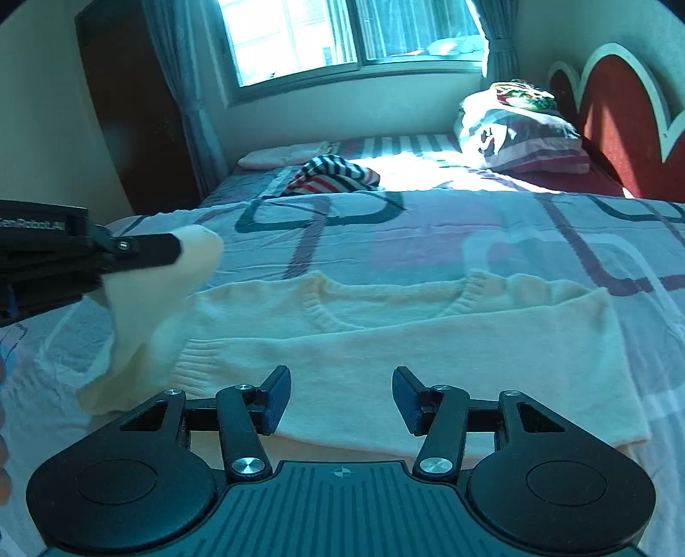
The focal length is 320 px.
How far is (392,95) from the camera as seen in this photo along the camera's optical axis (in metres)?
1.61

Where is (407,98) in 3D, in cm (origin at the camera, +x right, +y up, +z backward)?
(38.4, 116.4, -160.1)

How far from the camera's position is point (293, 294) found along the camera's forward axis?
0.31m

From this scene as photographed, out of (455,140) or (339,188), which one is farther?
(455,140)

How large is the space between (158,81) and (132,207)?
1.23 metres

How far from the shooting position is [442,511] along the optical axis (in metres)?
0.04

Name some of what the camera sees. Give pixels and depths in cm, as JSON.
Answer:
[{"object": "sweater", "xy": [407, 343], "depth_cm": 23.0}]

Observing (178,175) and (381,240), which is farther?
(178,175)

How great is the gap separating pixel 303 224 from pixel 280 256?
74 mm

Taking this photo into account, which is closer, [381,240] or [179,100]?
[381,240]

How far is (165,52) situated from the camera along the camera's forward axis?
4.376 feet

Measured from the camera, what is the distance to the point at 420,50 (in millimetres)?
1523

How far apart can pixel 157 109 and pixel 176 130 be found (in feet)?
0.81

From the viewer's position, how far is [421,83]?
1529mm

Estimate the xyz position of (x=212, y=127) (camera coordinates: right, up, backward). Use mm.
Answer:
(-878, 1138, -1826)

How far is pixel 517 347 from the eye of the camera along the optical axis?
0.20m

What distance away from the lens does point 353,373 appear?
0.22m

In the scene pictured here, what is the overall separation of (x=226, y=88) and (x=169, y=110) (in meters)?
0.43
